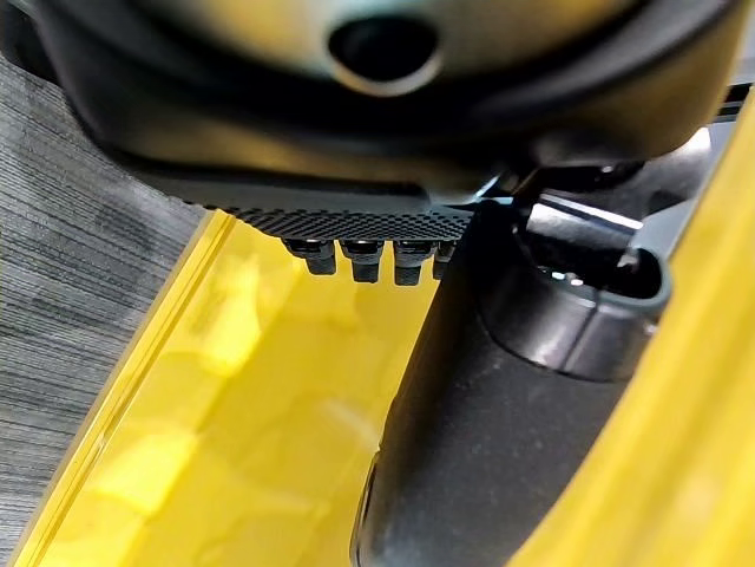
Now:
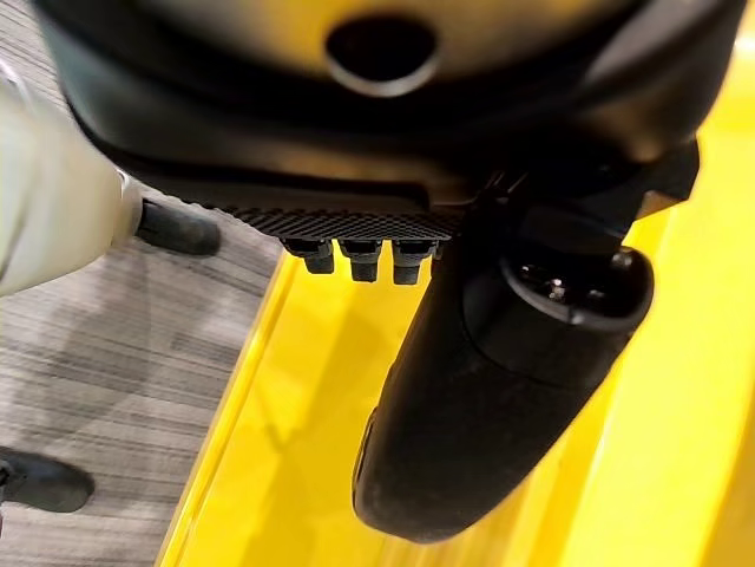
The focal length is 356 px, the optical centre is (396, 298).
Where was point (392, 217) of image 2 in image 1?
on the gripper
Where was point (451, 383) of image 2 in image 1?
on the gripper
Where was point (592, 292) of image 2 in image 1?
on the gripper
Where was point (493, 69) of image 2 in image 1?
on the gripper
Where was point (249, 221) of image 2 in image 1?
on the gripper
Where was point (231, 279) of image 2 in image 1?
hidden
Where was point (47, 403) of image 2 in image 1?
out of view
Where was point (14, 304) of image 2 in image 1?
out of view
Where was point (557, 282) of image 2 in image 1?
on the gripper
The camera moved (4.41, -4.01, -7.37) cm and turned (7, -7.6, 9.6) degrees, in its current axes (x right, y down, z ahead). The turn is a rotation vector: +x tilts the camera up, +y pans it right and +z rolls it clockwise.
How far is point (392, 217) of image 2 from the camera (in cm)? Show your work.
Same point in image 1: it moves with the camera, so can't triangulate
Depth ~ 8.3 cm
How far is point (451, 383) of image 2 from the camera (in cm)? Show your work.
Same point in image 1: it moves with the camera, so can't triangulate
Depth ~ 7.3 cm
